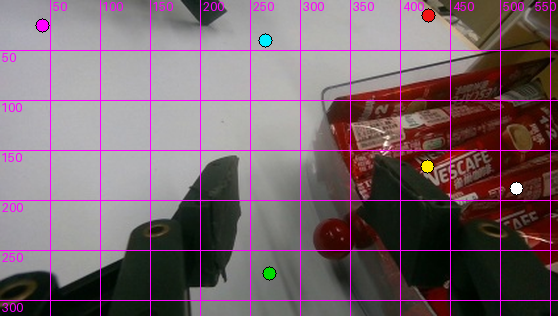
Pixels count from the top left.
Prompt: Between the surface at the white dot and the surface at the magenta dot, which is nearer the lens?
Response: The surface at the white dot

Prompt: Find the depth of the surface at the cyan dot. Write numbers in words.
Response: Twenty-four centimetres

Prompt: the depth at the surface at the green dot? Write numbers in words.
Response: Thirteen centimetres

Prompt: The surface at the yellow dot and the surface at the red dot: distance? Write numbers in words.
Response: Thirty-seven centimetres

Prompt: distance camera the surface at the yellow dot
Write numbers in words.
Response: Twelve centimetres

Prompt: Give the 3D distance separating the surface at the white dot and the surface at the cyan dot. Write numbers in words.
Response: Twenty centimetres

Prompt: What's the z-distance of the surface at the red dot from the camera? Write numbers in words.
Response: Thirty-nine centimetres

